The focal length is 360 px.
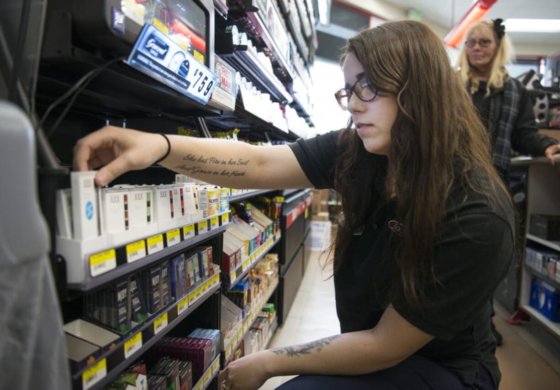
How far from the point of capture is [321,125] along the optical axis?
290 inches

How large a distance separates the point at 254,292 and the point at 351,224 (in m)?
1.14

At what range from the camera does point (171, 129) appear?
179 centimetres

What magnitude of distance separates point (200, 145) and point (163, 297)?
18.6 inches

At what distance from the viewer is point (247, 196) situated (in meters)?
1.98

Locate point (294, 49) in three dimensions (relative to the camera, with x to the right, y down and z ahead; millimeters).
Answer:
(137, -1343, 3320)

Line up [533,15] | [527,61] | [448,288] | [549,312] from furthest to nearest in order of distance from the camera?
[527,61]
[533,15]
[549,312]
[448,288]

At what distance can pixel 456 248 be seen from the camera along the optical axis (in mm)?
990

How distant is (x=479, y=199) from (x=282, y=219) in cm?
195

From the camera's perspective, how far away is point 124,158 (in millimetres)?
854

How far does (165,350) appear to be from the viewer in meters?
1.33

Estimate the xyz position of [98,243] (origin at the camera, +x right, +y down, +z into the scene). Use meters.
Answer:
(-0.37, 0.10, 0.73)

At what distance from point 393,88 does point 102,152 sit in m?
0.81

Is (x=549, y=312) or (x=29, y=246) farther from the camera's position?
(x=549, y=312)

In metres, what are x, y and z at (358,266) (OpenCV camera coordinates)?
(0.27, 0.25, 1.23)

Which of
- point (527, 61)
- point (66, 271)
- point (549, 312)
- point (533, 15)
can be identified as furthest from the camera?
point (527, 61)

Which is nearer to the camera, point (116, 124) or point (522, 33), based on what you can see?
point (116, 124)

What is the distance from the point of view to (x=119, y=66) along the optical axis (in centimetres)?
86

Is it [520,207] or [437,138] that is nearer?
[437,138]

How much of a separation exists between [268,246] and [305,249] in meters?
2.04

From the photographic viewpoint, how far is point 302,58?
430cm

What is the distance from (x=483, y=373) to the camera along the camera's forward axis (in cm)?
117

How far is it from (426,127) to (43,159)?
94 centimetres
